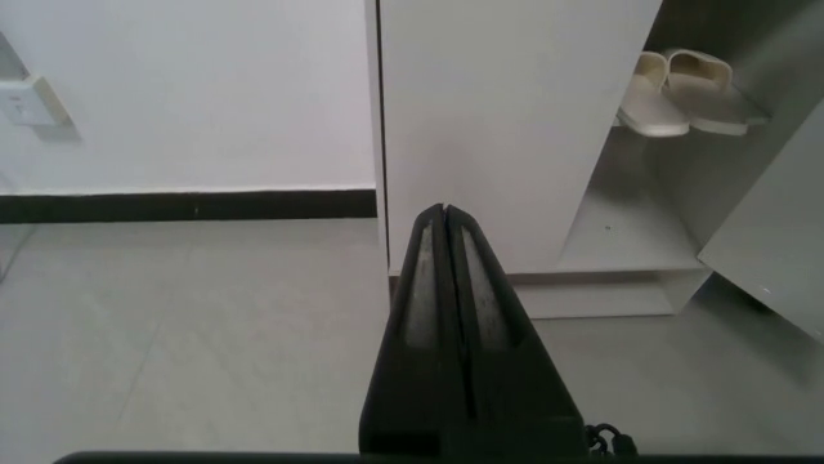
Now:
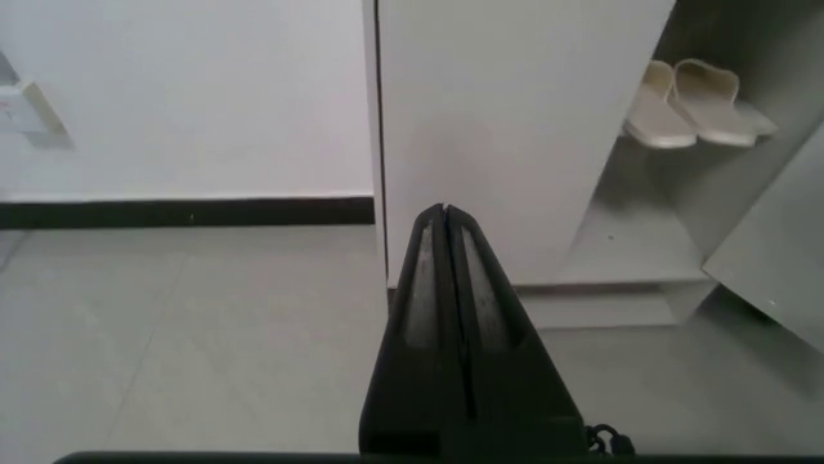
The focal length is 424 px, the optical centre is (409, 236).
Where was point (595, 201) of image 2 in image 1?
[590, 192]
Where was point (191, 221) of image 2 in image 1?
[195, 214]
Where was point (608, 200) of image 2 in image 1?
[604, 190]
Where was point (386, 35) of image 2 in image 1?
[386, 24]
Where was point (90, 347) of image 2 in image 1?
[97, 336]
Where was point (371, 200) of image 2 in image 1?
[373, 193]
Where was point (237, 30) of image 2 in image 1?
[240, 24]
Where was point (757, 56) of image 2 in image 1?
[750, 47]
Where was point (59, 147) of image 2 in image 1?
[66, 141]
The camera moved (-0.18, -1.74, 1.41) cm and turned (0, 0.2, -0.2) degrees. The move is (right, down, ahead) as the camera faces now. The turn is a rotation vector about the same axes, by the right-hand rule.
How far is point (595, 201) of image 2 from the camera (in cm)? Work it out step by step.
Same point in image 1: (590, 192)
Lens distortion: small
With the camera's turn undone = (590, 192) rotated by (0, -0.2, 0.2) degrees = (588, 193)
Disparity in y = 193 − 201 = -8 px, too small to triangulate
Depth ≈ 82.5 cm
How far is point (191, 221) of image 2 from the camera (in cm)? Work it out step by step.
Same point in image 1: (195, 214)
Lens distortion: small
With the camera's turn undone = (195, 214) rotated by (0, -0.2, 0.2) degrees = (193, 213)
Disparity in y = 213 − 221 = -8 px, too small to triangulate
Depth ≈ 96.7 cm
